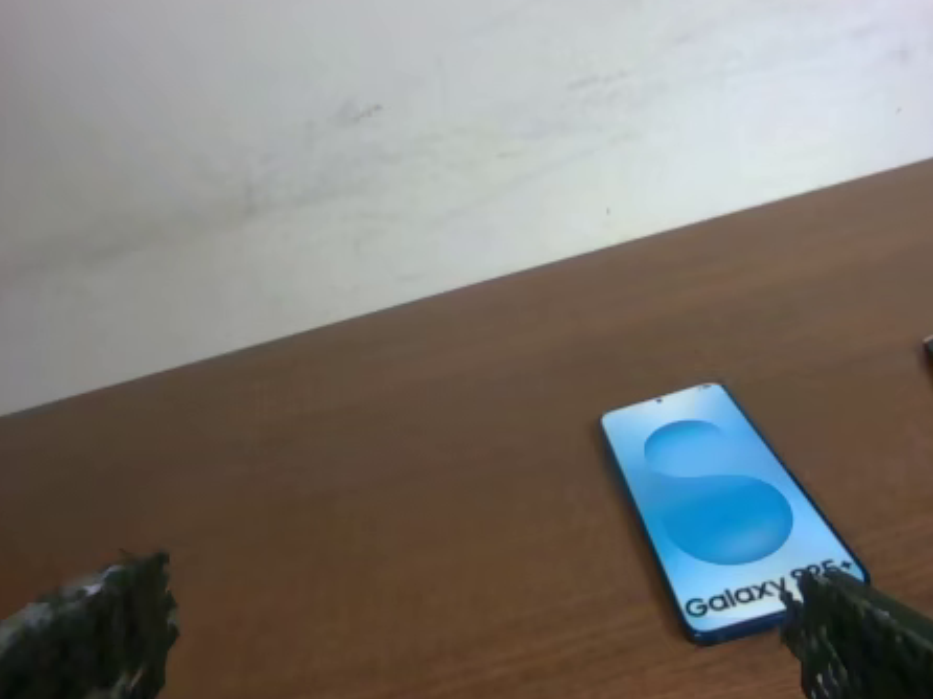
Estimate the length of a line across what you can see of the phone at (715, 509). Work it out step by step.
True span ≈ 7.6 cm
Edge pixels: (646, 537), (794, 478)
Span in the image = √((794 − 646)² + (537 − 478)²) = 159 px
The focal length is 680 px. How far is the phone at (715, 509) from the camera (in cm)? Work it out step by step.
Depth = focal length × true span / span in the image = 680 × 7.6 / 159 = 32.5 cm
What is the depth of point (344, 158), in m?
0.568
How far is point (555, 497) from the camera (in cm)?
36.3
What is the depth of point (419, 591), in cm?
33.1
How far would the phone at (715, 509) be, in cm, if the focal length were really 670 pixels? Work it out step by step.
Depth = focal length × true span / span in the image = 670 × 7.6 / 159 = 32.0 cm
